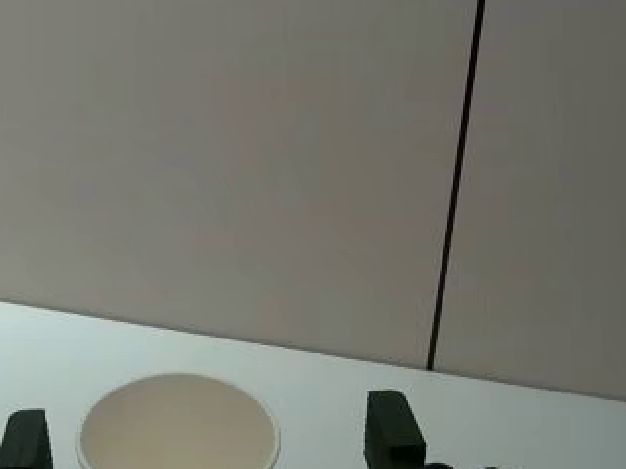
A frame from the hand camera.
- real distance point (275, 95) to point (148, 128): 97 millimetres.
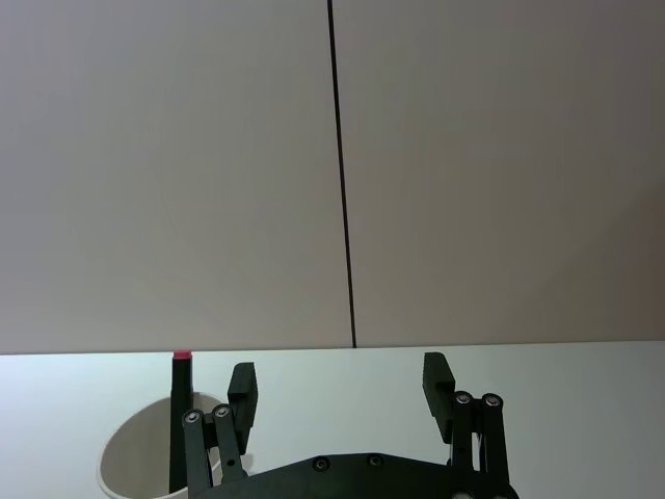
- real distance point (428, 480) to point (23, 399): 570 millimetres.
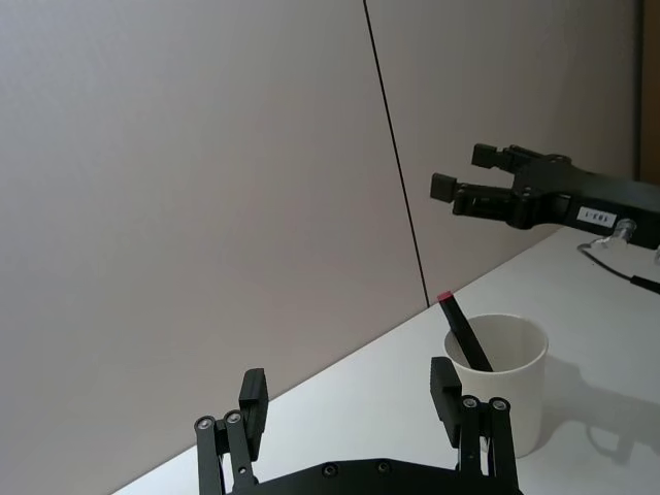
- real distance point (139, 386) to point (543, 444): 423 millimetres.
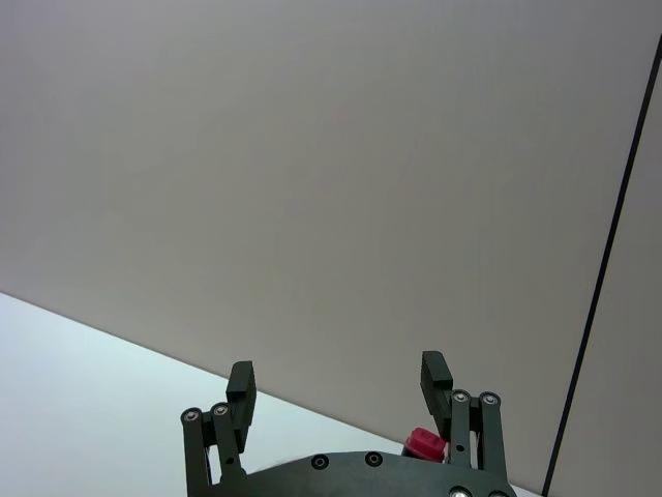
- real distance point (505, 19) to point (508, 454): 370 millimetres.
